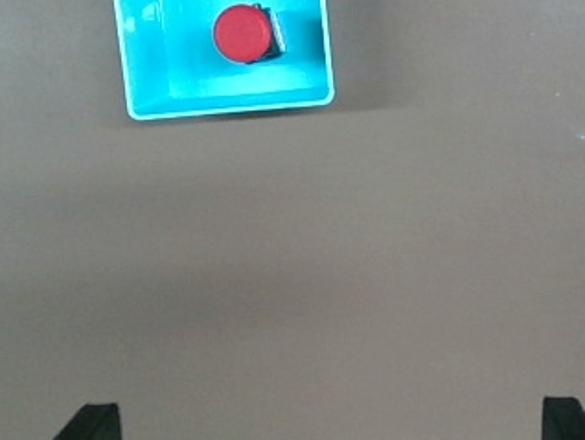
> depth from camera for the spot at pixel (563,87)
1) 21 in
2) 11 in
1) 21 in
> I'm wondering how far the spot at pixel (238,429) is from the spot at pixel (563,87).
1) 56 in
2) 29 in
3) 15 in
3) 15 in
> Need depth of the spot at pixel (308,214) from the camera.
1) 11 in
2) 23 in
2) 23 in
